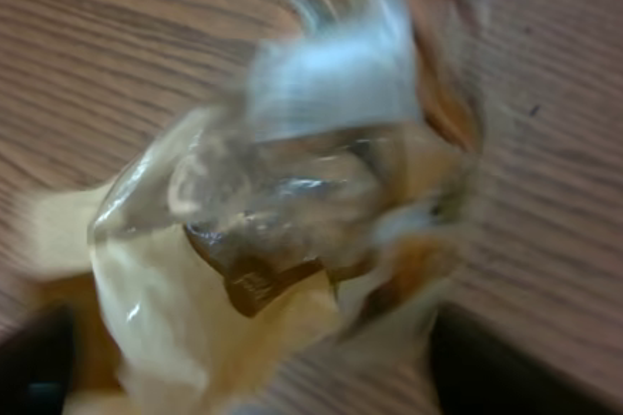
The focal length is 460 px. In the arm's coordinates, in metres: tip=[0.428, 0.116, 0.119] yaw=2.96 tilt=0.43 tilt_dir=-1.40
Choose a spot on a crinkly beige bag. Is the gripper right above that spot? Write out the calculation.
Crinkly beige bag: pixel (278, 220)
Spot straight below the gripper: (290, 230)
Offset right in the picture ≈ -0.005 m
Offset up in the picture ≈ 0.004 m
Picture right, in the arm's axes = (cos(yaw), sin(yaw)) = (cos(2.96), sin(2.96)) = (-0.984, 0.181)
Picture up, in the arm's axes = (-sin(yaw), cos(yaw)) = (-0.181, -0.984)
Move = offset right × picture right + offset up × picture up = -0.005 × (-0.984, 0.181) + 0.004 × (-0.181, -0.984) = (0.004, -0.005) m
Target = tip + move = (0.428, 0.116) + (0.004, -0.005) = (0.432, 0.111) m
Distance to move = √(0.004² + (-0.005)²) = 0.006 m
Lined up (within 0.02 m)? 0.006 < 0.02, so yes
